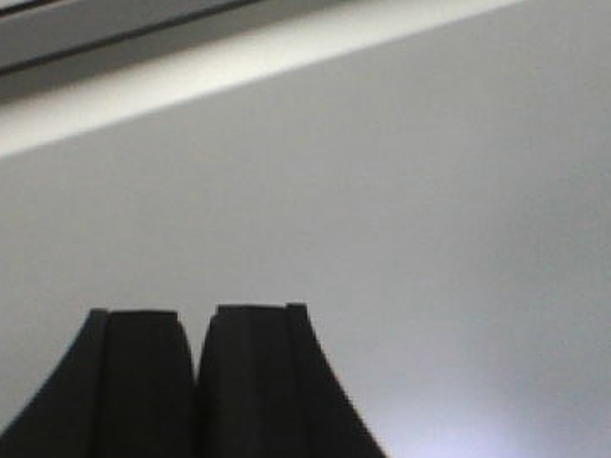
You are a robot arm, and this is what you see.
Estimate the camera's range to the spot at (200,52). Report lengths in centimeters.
about 26.8 cm
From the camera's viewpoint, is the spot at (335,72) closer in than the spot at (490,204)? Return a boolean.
true
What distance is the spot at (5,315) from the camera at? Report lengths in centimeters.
about 29.4 cm
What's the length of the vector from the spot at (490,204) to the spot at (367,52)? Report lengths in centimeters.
about 9.7 cm
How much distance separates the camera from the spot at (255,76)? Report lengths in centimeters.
about 27.2 cm
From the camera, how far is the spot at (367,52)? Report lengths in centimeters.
about 28.1 cm
